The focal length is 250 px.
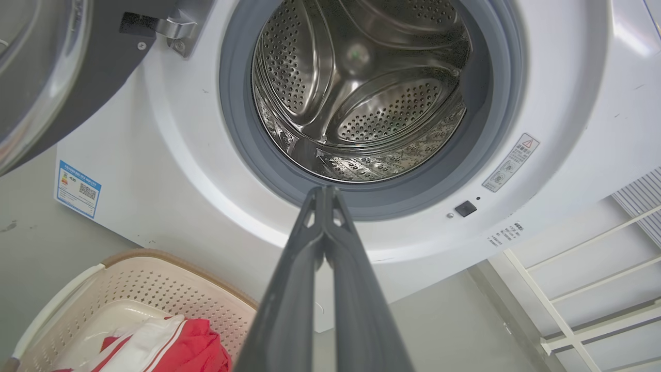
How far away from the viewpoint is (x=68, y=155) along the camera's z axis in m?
0.37

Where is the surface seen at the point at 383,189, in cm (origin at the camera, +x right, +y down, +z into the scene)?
(9.0, 1.7, 42.0)

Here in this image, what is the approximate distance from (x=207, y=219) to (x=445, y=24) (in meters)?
0.64

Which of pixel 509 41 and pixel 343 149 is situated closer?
pixel 509 41

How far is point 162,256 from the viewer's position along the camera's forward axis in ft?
1.25

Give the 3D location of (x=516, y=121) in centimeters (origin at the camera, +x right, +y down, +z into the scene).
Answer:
(21.8, -6.7, 28.8)

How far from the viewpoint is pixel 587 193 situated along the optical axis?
1.014 ft

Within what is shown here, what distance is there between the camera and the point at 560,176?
0.30 meters

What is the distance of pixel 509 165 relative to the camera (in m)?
0.32

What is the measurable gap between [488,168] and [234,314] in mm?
463

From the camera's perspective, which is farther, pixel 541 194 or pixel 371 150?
pixel 371 150

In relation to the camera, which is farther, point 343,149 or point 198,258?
point 343,149

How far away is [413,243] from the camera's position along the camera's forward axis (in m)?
0.41

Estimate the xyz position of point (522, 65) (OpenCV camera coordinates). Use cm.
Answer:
(20.1, -11.9, 25.6)

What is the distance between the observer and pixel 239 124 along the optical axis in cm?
33.0

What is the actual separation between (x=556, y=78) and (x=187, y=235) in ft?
1.84

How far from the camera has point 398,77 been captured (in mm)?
654

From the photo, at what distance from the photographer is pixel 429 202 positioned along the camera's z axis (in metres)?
0.37

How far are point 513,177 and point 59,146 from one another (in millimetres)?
645

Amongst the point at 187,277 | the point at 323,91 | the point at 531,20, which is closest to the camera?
the point at 531,20

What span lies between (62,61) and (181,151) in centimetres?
17.3

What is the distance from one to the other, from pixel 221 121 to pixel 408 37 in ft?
1.61

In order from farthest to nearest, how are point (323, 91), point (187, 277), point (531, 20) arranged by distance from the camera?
point (323, 91), point (187, 277), point (531, 20)
